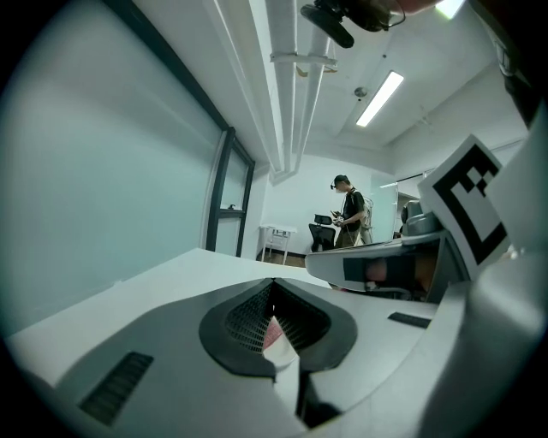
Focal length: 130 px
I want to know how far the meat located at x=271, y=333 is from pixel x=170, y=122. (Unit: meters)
Approximately 1.076 m
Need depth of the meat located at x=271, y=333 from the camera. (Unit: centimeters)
Approximately 21.2 cm
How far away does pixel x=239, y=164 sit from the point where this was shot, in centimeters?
Approximately 169.1 cm
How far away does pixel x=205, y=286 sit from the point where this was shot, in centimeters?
Approximately 33.5 cm
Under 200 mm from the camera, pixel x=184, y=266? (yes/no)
No
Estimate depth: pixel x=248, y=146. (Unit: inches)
Approximately 60.6 in
